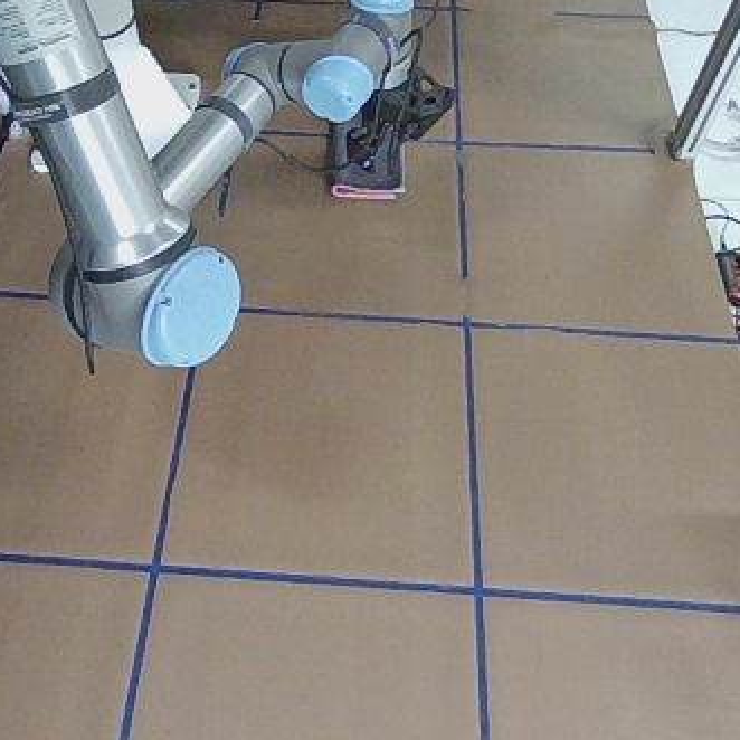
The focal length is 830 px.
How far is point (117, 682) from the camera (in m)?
0.94
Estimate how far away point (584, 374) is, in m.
1.18
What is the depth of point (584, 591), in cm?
100.5
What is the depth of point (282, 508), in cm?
106.5
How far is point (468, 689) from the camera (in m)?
0.94
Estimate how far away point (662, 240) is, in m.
1.33
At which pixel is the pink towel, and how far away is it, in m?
(343, 191), 1.390 m
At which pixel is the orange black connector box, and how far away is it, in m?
(738, 269), 1.378 m
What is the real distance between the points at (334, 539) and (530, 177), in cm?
73.1
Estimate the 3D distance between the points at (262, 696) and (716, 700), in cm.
51.3
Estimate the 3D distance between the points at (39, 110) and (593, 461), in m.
0.82
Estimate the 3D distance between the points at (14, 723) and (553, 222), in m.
1.05
